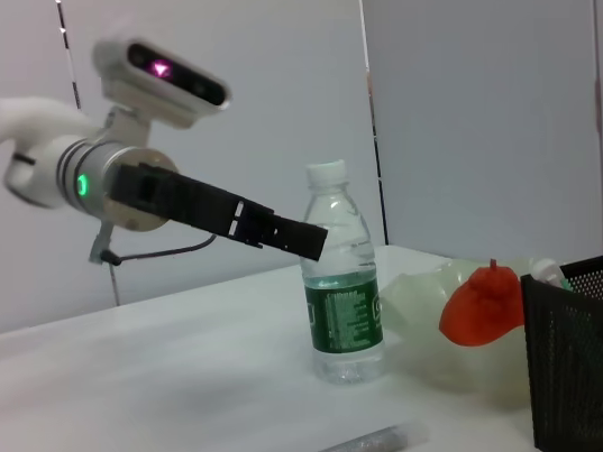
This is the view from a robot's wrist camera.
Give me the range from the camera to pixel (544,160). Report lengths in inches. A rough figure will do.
29
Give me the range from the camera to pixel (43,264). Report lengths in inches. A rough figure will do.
35
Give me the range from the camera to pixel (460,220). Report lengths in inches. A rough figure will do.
35
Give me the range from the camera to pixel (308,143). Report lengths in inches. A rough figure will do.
39
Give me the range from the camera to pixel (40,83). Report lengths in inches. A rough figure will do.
34
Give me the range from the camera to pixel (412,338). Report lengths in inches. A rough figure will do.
21
